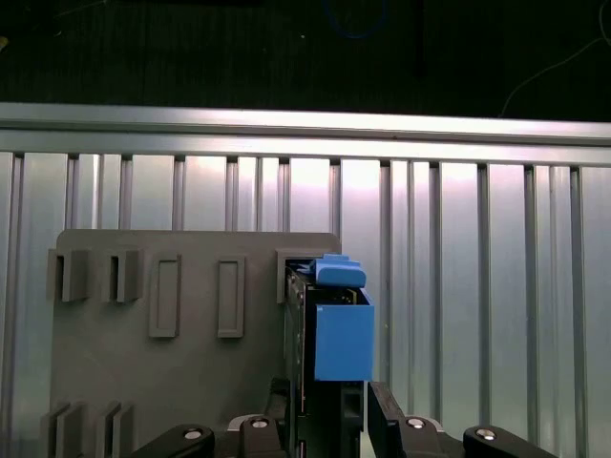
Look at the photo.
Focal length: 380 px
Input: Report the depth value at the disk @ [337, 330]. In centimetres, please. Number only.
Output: 13.0
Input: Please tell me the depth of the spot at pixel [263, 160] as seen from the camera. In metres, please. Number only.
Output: 0.290
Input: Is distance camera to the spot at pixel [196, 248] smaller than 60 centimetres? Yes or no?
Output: Yes
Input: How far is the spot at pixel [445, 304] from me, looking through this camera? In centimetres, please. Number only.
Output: 29.6
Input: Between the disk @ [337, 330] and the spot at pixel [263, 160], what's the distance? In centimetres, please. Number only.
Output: 18.8
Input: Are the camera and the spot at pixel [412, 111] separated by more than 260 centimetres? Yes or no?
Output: No
